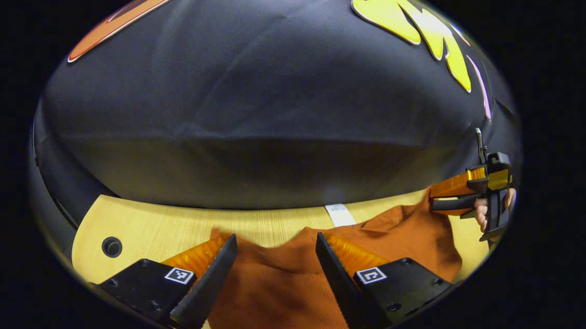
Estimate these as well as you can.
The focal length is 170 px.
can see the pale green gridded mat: no
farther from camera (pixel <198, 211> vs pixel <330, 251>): pixel <198, 211>
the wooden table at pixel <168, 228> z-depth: 19.8 cm
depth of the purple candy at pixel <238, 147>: no purple candy visible
